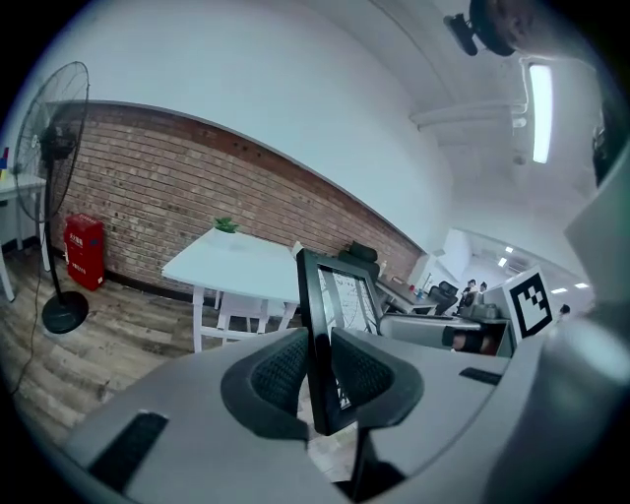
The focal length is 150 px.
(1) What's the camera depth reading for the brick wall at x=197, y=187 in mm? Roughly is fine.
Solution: 876 mm.
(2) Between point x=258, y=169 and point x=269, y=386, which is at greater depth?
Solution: Point x=258, y=169.
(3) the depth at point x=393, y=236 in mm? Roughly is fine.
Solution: 1997 mm.
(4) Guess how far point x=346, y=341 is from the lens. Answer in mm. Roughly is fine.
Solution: 88 mm.
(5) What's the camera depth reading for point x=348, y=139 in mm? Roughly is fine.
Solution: 1119 mm.
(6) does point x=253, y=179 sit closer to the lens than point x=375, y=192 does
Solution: Yes.
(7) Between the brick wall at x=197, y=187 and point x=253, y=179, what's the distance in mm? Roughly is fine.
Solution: 433 mm.
